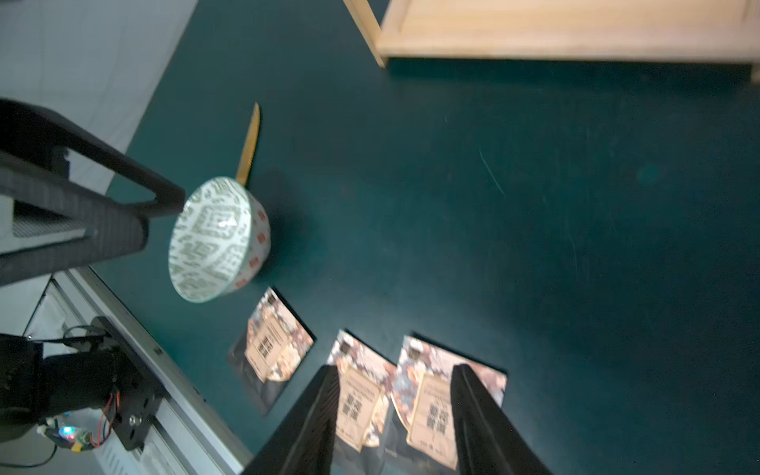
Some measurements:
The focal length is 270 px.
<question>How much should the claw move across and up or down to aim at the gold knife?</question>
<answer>0.192 metres left, 0.022 metres up</answer>
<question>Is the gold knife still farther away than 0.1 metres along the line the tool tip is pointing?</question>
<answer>Yes</answer>
